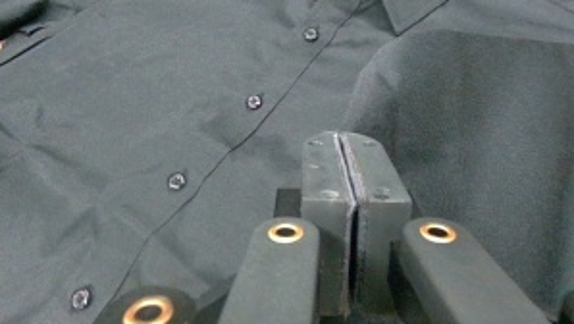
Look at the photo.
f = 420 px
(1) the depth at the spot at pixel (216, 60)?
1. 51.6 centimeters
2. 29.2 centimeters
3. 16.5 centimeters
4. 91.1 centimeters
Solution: 2
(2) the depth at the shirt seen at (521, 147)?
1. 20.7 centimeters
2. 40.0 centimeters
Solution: 1
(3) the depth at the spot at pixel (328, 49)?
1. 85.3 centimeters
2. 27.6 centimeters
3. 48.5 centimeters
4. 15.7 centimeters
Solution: 2
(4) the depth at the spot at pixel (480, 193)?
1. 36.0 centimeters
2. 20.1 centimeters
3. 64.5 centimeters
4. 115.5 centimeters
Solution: 2
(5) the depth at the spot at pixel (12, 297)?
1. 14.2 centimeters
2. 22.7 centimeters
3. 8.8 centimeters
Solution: 2
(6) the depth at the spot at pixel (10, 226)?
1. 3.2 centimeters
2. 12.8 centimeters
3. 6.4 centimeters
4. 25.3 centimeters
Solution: 4
